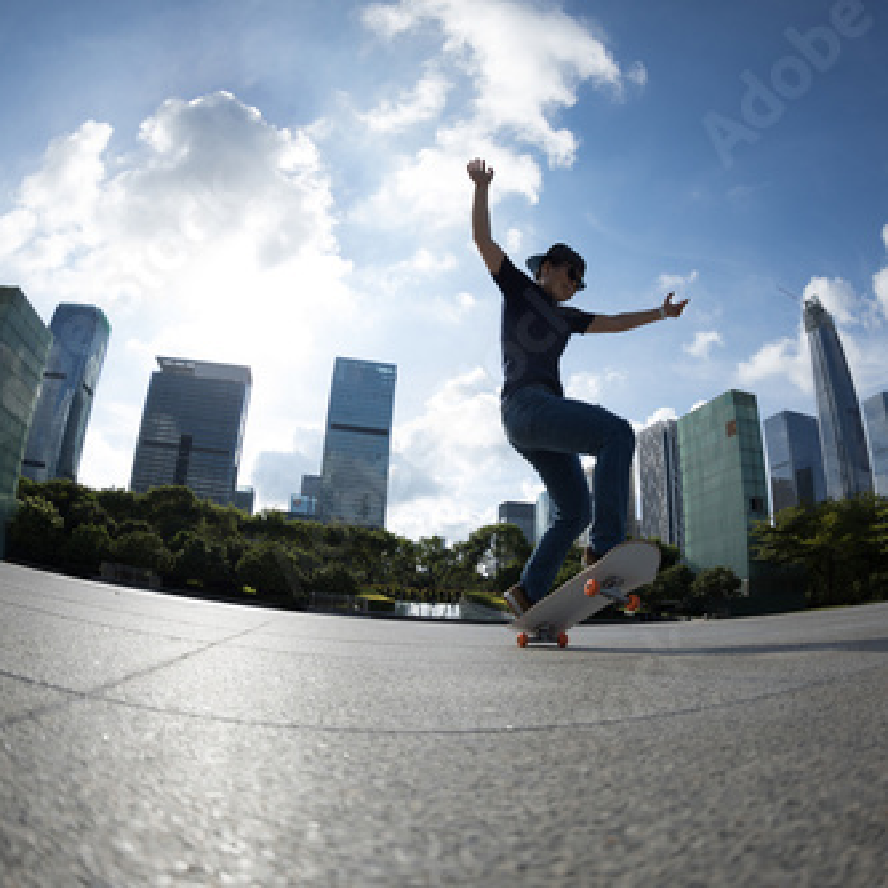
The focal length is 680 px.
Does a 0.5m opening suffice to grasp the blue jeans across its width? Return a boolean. True
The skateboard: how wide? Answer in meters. Around 0.16m.
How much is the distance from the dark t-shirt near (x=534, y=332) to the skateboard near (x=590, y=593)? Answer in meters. Around 1.14m.
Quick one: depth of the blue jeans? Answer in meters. Around 2.92m.
